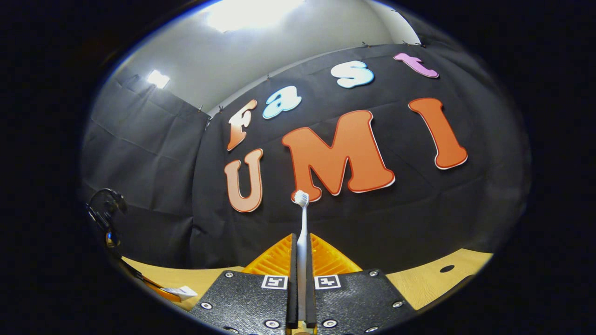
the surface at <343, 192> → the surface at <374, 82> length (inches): 20
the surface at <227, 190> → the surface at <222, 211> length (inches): 5
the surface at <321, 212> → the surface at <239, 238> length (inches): 18
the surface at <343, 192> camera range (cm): 44
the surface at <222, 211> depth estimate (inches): 27
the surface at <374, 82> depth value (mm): 450
